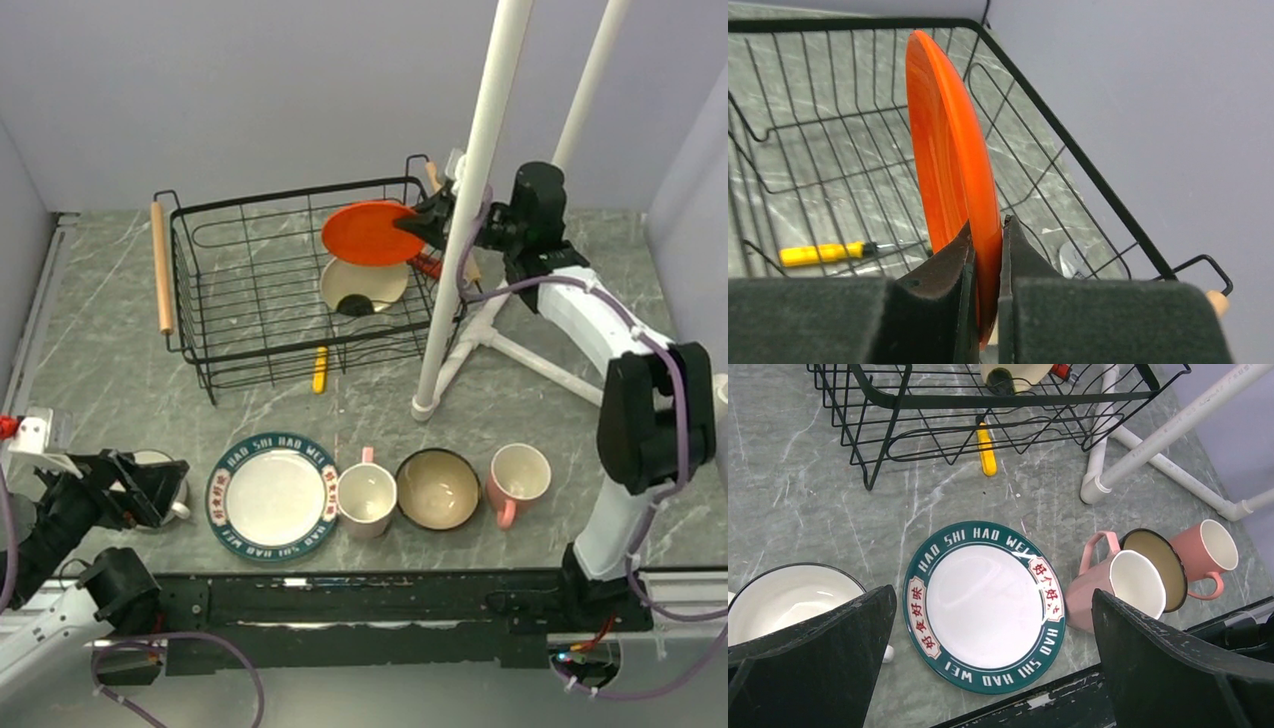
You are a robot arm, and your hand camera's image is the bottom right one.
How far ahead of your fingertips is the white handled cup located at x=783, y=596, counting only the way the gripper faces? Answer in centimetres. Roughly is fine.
7 centimetres.
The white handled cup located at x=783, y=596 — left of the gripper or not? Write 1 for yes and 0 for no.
1
